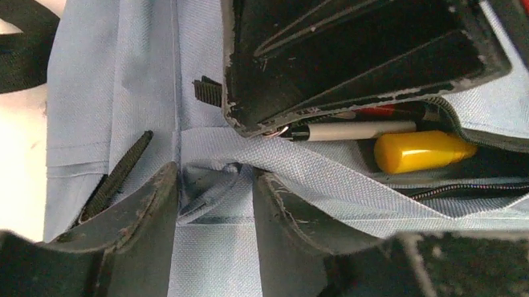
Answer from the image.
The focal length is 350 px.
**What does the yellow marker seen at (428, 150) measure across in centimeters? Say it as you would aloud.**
two centimetres

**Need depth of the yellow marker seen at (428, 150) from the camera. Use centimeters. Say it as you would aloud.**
eighteen centimetres

